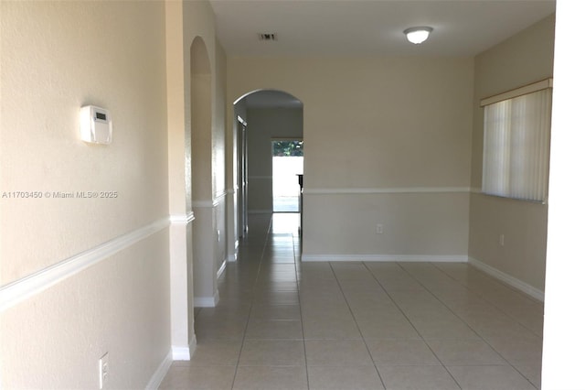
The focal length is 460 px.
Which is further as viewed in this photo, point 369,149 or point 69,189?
point 369,149

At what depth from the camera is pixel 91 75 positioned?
1653 millimetres

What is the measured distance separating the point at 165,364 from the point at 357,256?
11.6 ft

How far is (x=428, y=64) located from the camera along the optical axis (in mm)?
5691

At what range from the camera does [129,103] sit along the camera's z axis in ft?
6.74

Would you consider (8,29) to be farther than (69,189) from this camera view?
No

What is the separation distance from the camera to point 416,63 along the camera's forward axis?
5.70m

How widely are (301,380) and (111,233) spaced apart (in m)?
1.42

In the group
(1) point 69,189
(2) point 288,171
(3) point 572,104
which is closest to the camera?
(3) point 572,104

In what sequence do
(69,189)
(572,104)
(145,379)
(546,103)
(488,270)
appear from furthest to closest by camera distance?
(488,270) → (546,103) → (145,379) → (69,189) → (572,104)

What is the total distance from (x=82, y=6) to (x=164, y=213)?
133 centimetres

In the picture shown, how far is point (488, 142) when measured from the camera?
5.26 m

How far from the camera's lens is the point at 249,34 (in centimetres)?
466

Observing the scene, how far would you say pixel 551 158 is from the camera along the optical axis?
82 centimetres

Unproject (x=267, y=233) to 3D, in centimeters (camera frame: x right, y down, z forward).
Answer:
(-45, 69, 815)

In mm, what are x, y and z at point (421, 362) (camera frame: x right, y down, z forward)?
(810, 1050, 2865)

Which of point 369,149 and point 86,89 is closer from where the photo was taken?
point 86,89

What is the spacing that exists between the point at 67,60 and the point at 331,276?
13.2ft

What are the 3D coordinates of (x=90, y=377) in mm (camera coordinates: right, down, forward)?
(-738, 668, 1677)

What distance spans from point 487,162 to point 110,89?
4.54 meters

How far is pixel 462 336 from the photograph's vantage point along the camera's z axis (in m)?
3.31

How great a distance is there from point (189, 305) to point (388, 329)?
1.51 metres

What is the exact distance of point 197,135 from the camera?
3887 millimetres
